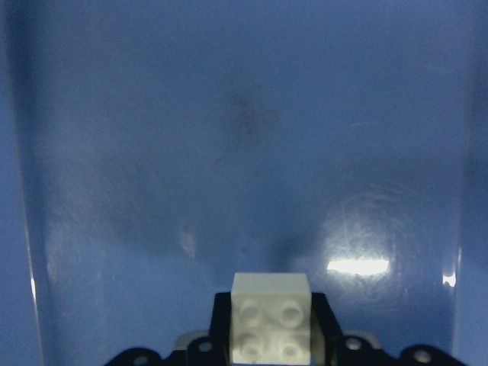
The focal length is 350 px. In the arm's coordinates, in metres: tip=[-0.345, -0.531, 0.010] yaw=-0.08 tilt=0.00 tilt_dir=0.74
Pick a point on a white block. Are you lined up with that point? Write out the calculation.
White block: at (271, 317)
Spot straight below the gripper: (273, 311)
Error right in the image ≈ -0.002 m
Error up in the image ≈ 0.007 m
Image right, in the arm's axes = (cos(yaw), sin(yaw)) = (cos(-0.08), sin(-0.08)) = (0.997, -0.080)
Image up, in the arm's axes = (-sin(yaw), cos(yaw)) = (0.080, 0.997)
Move = error right × image right + error up × image up = -0.002 × (0.997, -0.080) + 0.007 × (0.080, 0.997) = (-0.001, 0.007) m
Target = tip + move = (-0.345, -0.531) + (-0.001, 0.007) = (-0.346, -0.524) m
Length of the move = √((-0.001)² + 0.007²) = 0.007 m
Lined up (within 0.02 m)? 0.007 < 0.02, so yes
